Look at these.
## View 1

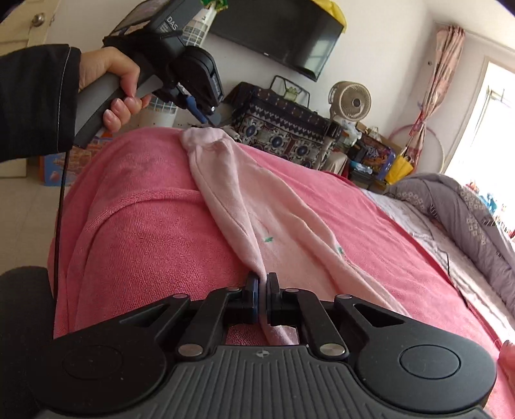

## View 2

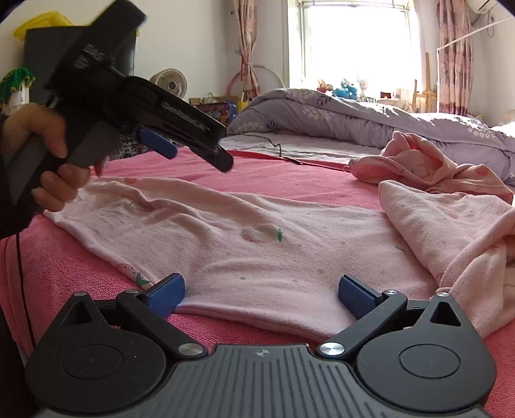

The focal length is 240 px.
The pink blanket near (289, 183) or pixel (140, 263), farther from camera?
pink blanket near (289, 183)
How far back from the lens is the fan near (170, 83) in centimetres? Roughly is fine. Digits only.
134
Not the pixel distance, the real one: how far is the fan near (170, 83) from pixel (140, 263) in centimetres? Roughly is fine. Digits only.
161
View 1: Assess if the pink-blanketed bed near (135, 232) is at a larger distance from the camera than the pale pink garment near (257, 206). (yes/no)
no
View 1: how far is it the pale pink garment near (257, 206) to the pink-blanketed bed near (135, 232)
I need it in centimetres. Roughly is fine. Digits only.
12
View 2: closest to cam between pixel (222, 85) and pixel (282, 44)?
pixel (282, 44)
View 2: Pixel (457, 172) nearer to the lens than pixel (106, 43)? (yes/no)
yes
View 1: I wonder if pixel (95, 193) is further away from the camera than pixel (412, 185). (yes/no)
no
